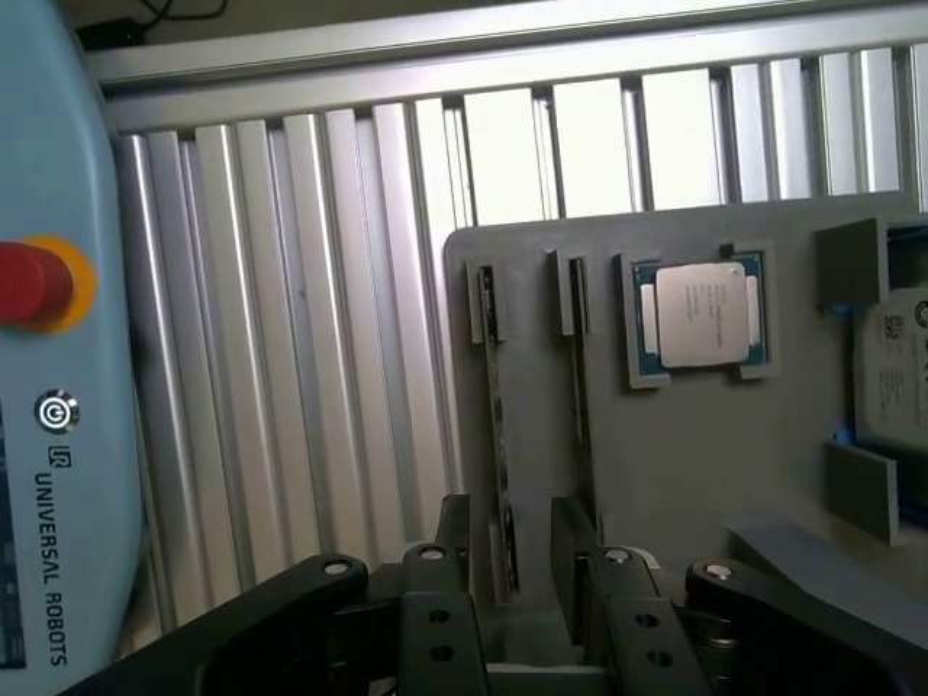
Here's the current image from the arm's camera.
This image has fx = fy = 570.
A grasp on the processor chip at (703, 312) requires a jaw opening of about four centimetres.
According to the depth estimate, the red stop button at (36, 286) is twenty centimetres from the camera.
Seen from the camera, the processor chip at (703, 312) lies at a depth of twenty-four centimetres.
